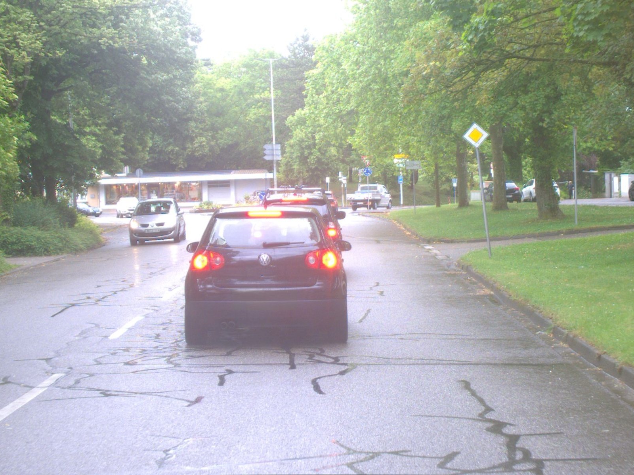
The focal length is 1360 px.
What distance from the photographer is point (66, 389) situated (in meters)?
10.9

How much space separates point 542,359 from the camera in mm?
12913

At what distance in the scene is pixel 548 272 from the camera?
77.4ft

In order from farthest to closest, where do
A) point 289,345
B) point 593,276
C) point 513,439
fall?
point 593,276, point 289,345, point 513,439

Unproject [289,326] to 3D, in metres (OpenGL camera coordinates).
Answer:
(-0.27, -0.90, -13.76)

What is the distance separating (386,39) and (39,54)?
21.0m

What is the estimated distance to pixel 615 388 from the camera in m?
11.1

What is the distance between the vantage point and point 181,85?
47933mm

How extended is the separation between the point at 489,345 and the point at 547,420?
480 cm

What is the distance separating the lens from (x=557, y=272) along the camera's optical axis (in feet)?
76.8

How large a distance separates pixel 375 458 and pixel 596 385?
11.8ft

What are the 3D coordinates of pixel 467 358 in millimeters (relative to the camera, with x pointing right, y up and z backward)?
(1442, -1156, -12984)

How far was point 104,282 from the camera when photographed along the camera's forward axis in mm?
26120

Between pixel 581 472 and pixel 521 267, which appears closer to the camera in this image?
pixel 581 472

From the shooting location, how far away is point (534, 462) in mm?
8161

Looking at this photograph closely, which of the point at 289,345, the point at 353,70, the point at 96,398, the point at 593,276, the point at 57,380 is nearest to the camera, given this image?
the point at 96,398

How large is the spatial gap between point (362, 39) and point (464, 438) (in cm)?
5371

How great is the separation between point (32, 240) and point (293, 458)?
34459 millimetres

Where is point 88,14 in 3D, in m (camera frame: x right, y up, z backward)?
(-7.00, 6.82, -41.70)

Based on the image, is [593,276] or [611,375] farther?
[593,276]

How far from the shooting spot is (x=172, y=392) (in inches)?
432

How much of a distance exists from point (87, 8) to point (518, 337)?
28.2 meters

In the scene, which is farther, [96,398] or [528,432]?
[96,398]
